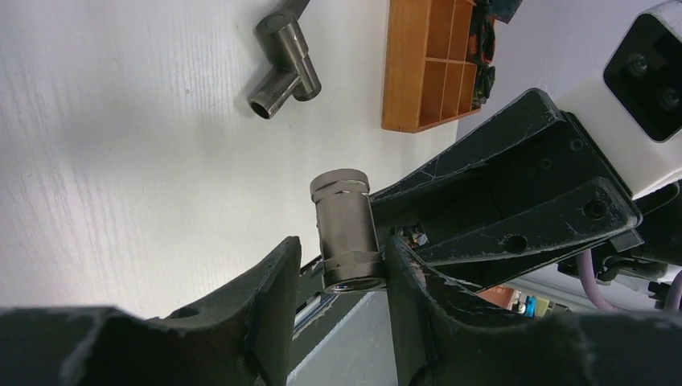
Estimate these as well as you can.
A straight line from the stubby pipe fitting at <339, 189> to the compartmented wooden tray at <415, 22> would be 329 mm long.
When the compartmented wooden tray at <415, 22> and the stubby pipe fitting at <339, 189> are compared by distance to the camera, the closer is the stubby pipe fitting.
